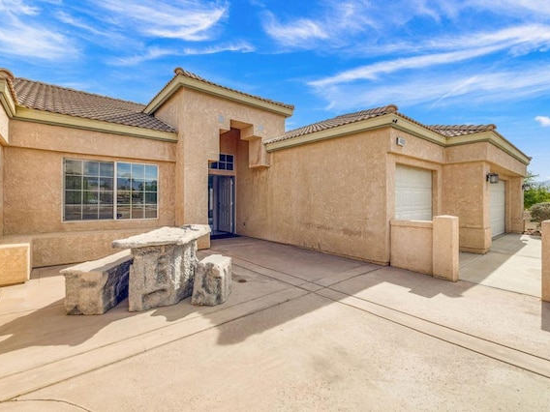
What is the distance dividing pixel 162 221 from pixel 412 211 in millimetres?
8794

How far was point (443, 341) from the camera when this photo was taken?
3352 millimetres

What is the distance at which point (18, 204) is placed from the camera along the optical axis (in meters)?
7.17

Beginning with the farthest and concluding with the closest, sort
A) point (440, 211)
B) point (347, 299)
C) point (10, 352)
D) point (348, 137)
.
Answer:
point (440, 211) > point (348, 137) > point (347, 299) > point (10, 352)

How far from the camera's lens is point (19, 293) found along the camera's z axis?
5164 millimetres

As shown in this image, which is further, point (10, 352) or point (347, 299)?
point (347, 299)

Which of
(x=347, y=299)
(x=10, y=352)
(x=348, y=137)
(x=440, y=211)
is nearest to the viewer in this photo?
(x=10, y=352)

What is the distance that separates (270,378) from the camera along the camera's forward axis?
2.68 meters

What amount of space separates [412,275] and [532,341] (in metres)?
2.96

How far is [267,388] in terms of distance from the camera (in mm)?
2542

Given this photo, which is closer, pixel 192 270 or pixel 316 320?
pixel 316 320

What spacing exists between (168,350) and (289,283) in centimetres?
295

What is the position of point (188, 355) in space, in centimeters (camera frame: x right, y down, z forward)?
(-104, 181, 311)

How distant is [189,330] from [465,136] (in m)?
10.5

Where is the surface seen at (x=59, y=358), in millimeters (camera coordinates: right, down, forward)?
(-2527, 1793, 3078)

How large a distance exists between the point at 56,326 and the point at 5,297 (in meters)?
2.17

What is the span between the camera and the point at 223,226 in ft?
46.0

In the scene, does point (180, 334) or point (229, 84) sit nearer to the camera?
point (180, 334)

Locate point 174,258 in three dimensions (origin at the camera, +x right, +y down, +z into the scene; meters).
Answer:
(-1.79, 0.95, 4.63)

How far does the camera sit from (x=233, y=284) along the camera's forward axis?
18.4ft

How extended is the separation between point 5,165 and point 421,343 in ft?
33.6

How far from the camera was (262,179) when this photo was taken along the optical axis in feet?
37.4

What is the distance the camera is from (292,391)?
2.50m
